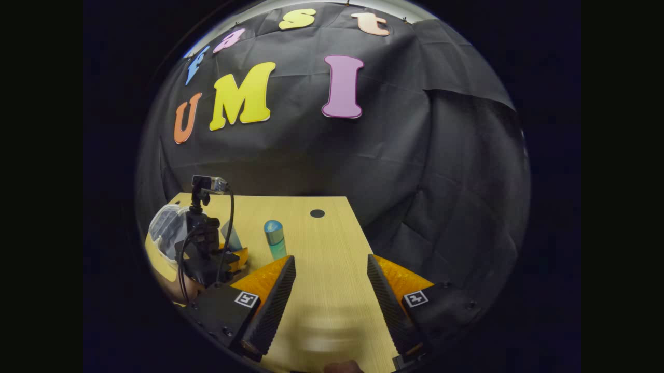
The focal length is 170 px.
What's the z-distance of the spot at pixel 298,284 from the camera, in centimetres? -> It's 37.2 cm away.
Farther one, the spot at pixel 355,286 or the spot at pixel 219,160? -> I'd go with the spot at pixel 219,160.
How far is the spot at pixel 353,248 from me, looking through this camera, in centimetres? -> Maybe 51.1 cm.
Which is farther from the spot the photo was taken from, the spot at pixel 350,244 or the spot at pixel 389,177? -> My answer is the spot at pixel 389,177.
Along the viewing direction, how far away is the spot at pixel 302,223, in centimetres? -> It's 61.7 cm away.
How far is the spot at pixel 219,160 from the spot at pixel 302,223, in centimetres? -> That's roughly 54.3 cm.
